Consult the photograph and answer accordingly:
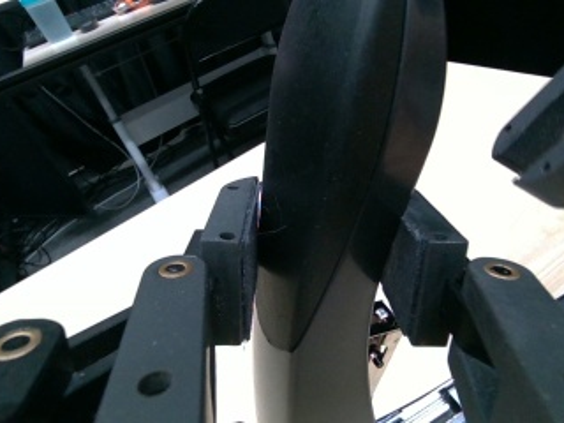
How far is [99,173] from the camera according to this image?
2025 millimetres

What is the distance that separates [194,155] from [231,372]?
1.798 meters

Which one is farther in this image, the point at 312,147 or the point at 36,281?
the point at 36,281

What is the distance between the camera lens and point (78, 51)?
1.051 m

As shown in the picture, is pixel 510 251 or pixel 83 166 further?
pixel 83 166

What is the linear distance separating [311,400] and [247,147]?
48.86 inches

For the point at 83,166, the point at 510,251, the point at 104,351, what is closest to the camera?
the point at 104,351

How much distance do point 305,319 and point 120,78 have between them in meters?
2.061

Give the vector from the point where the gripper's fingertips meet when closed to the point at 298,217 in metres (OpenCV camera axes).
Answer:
(-0.009, -0.001, -0.028)

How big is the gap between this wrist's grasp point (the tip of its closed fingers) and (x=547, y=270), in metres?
0.249

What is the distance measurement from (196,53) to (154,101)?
696mm

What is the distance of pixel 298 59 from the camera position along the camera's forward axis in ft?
0.255

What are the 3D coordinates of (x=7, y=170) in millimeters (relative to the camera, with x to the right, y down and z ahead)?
(-1079, -163, 1523)

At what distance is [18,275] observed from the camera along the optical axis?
1498 millimetres

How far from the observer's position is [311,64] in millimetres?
75

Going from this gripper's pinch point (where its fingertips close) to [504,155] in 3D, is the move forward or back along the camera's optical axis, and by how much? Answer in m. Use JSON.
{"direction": "forward", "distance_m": 0.031}

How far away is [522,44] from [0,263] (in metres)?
1.941

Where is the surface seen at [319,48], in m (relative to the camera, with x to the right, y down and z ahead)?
(0.007, -0.031, 0.072)

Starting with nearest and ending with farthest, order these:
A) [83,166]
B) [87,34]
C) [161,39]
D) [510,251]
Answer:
[510,251] → [87,34] → [161,39] → [83,166]

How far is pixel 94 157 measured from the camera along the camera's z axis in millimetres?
1958

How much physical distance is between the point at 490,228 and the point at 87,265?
422 millimetres

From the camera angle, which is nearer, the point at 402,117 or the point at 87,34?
the point at 402,117

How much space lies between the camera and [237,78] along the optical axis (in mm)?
1422

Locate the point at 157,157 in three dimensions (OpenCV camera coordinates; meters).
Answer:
(-0.665, -0.288, 2.066)

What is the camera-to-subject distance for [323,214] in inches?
3.08

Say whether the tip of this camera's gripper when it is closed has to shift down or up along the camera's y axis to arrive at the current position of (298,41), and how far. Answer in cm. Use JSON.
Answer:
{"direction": "up", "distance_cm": 3.7}

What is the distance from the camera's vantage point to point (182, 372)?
0.050 m
